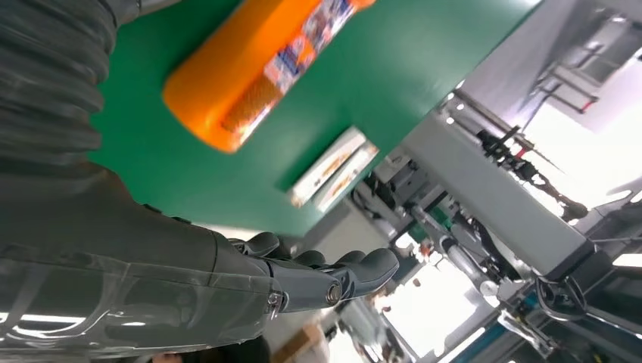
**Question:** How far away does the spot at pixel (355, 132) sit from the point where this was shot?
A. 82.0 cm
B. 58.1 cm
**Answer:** B

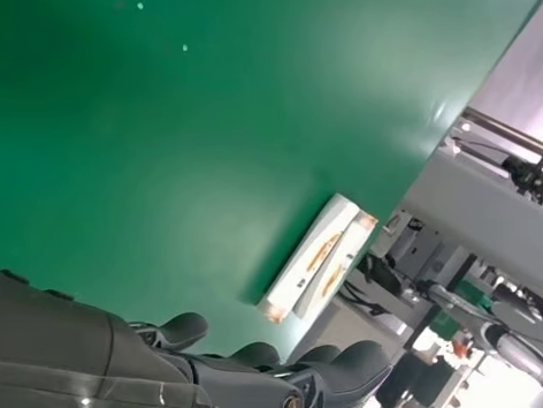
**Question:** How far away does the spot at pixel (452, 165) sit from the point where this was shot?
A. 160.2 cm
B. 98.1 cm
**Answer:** A

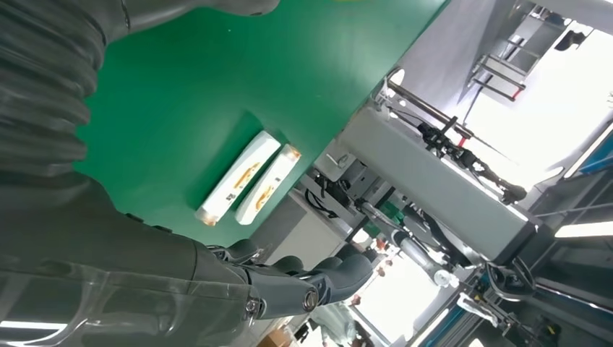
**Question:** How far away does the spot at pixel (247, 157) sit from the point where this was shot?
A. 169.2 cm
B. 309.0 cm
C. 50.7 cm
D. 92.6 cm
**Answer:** C

